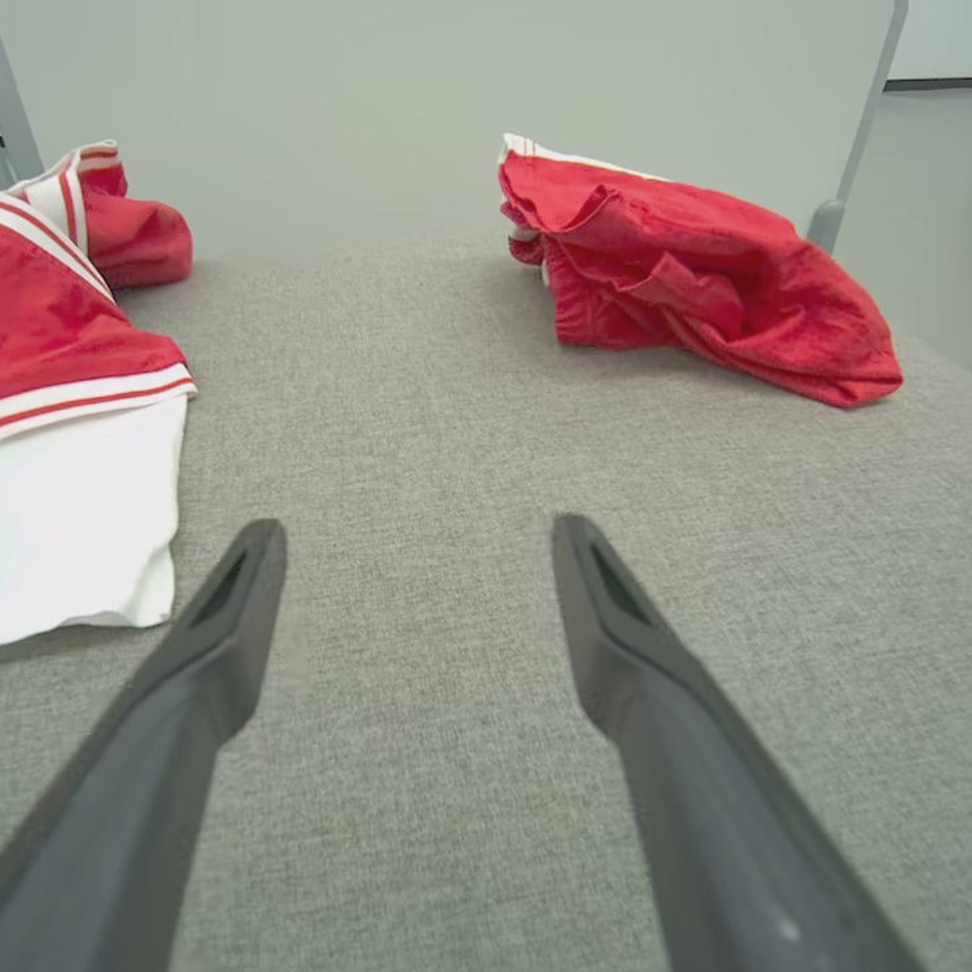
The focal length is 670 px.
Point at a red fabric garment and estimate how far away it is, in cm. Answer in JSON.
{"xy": [678, 267], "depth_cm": 25.5}
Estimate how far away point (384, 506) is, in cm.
23.4
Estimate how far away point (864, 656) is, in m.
0.192
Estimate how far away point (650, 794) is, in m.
0.072
